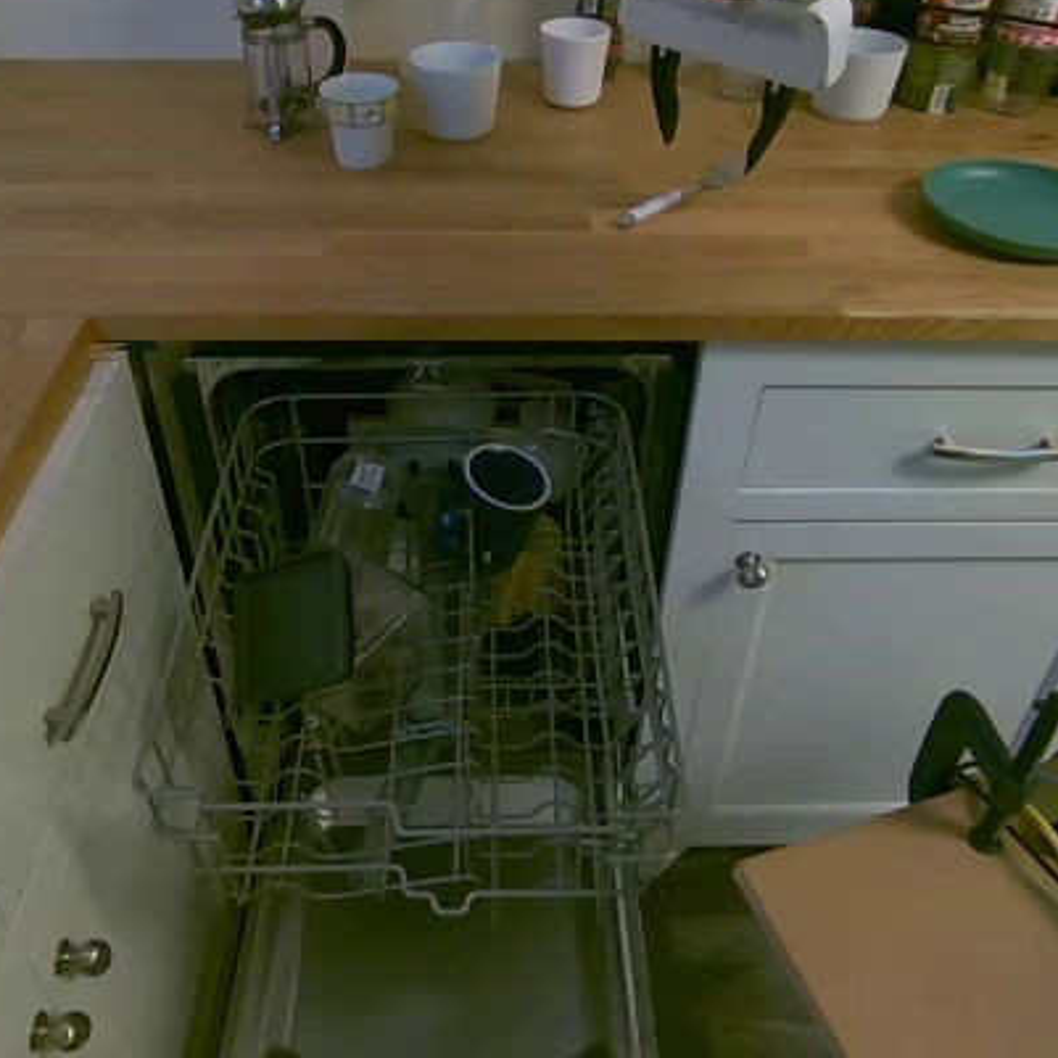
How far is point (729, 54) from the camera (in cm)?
87.4
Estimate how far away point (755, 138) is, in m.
0.915
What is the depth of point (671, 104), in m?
0.950
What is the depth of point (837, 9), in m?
0.805
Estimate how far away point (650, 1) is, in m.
0.892
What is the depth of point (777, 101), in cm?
88.0
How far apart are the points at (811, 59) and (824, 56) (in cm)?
1.3
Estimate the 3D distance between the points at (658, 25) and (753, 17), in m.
0.089
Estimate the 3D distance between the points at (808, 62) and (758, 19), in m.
0.053
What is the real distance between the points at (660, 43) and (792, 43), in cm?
12.8
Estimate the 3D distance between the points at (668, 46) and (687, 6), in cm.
4.6
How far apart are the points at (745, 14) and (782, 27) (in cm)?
3.3
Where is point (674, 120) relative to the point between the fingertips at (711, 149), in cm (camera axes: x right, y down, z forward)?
-3.4, -2.8, 0.3
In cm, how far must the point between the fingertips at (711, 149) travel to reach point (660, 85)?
7.5
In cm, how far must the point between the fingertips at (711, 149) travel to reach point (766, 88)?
9.5
